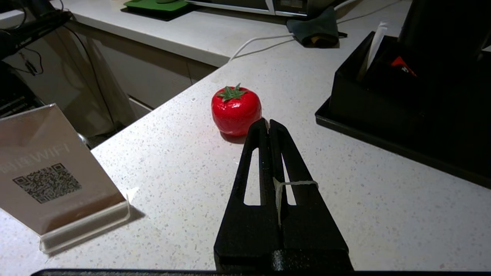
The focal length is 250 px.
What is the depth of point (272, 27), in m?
0.700
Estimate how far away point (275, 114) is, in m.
0.426
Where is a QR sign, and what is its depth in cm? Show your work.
Pixel: (49, 172)
Endpoints: (6, 211), (89, 150)
Size in the image = √((89 - 6)² + (211 - 150)²) = 103 px
Real size ≈ 10.5 cm
Depth = focal length · real size / size in the image = 250 · 10.5 / 103 = 25.5 cm
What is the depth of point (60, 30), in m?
1.208
